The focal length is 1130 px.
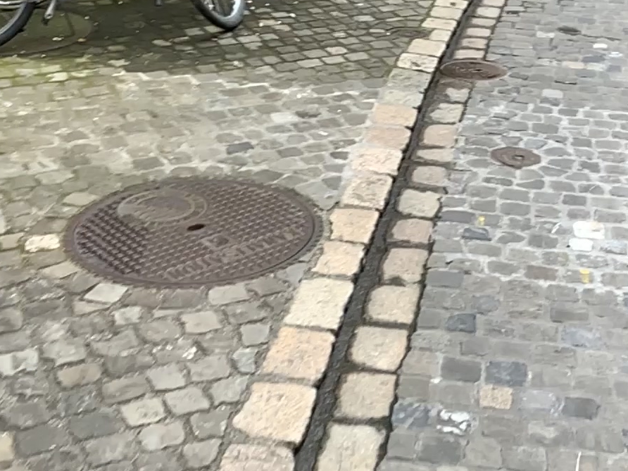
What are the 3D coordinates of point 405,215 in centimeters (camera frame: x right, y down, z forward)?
(28, -6, 349)

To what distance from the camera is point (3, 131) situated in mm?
4017

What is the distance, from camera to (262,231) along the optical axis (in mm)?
3292

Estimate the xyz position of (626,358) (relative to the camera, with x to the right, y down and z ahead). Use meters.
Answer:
(0.78, 0.31, 2.78)

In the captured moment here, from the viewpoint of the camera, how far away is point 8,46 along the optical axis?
4.85 m

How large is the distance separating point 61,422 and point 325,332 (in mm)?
662

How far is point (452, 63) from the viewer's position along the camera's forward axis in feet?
15.7

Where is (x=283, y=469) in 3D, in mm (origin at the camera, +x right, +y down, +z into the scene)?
(-59, 472, 2346)

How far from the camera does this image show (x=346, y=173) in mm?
3669

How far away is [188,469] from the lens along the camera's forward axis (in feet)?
7.68

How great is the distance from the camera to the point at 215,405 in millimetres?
2532

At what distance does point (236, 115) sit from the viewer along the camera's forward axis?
4146 millimetres

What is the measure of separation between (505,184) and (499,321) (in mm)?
892

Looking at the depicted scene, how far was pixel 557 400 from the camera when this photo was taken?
262 cm
